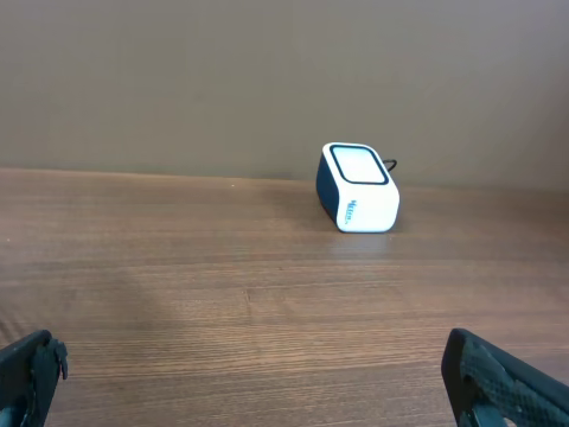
Input: Which has the larger distance to the camera, the surface at column 72, row 24 or the surface at column 524, row 339?
Output: the surface at column 72, row 24
Input: Which is the far one, the surface at column 56, row 325 or the surface at column 471, row 224?
Output: the surface at column 471, row 224
Input: Camera distance of the surface at column 132, row 196? (in centimeters) A rough figure will do. Spell it out.
Output: fifty-three centimetres
Input: How far away from the viewer does the surface at column 358, row 44 sit? (in centimeters) A rough figure will do. Spell it out.
Output: sixty centimetres
